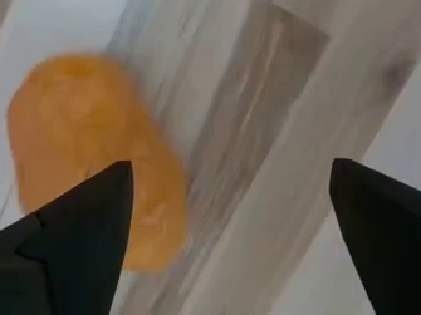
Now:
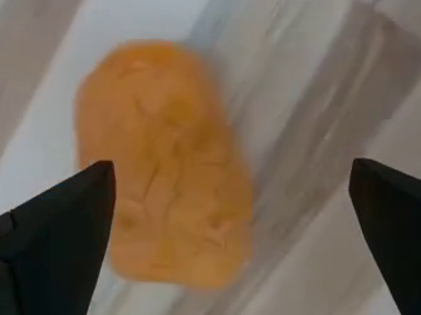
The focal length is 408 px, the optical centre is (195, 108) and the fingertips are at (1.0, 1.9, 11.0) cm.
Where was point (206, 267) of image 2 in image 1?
[148, 251]
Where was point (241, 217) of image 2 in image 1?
[176, 202]
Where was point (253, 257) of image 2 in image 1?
[196, 237]
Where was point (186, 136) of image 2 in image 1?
[110, 138]
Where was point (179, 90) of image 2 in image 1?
[101, 98]
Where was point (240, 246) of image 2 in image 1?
[181, 228]
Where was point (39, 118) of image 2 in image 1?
out of view
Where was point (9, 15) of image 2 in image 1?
out of view
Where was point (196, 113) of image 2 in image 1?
[118, 116]
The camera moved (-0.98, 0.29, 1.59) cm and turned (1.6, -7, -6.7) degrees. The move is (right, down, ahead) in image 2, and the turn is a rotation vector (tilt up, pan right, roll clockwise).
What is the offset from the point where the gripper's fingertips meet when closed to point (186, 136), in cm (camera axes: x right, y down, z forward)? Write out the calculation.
In image 1: (110, 138)
Lens distortion: small
Without the rotation = (110, 138) rotated by (-1.6, 7, 6.7) degrees = (157, 142)
Disparity in x = 157 - 186 = -29 px
Pixels from centre = 157 - 195 = -38 px
Depth = (focal length * move right - pixels from centre * move ahead) / disparity = (408 * (-0.98) - (-38) * 1.59) / (-29) = (-399.84 - (-60.42)) / (-29) = -339.42 / (-29) = 11.7 cm
Right of the camera = (x - centre x) * depth / focal length = (186 - 195) * 11.7 / 408 = -0.3 cm
Down from the camera = (y - centre y) * depth / focal length = (136 - 108) * 11.7 / 408 = 0.8 cm
Offset = (right, down, depth) - fingertips = (-0.3, 0.8, 11.7) - (1.0, 1.9, 11.0) = (-1.3, -1.1, 0.7) cm
Between the fingers? maybe
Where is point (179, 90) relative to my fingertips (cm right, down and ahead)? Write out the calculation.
In image 1: (101, 98)
Lens distortion: small
Without the rotation = (101, 98) rotated by (-1.6, 7, 6.7) degrees = (153, 102)
Disparity in x = 153 - 179 = -26 px
Pixels from centre = 153 - 195 = -42 px
Depth = (focal length * move right - pixels from centre * move ahead) / disparity = (408 * (-0.98) - (-42) * 1.59) / (-26) = (-399.84 - (-66.78)) / (-26) = -333.06 / (-26) = 12.8 cm
Right of the camera = (x - centre x) * depth / focal length = (179 - 195) * 12.8 / 408 = -0.5 cm
Down from the camera = (y - centre y) * depth / focal length = (90 - 108) * 12.8 / 408 = -0.6 cm
Offset = (right, down, depth) - fingertips = (-0.5, -0.6, 12.8) - (1.0, 1.9, 11.0) = (-1.5, -2.5, 1.8) cm
Between the fingers? no
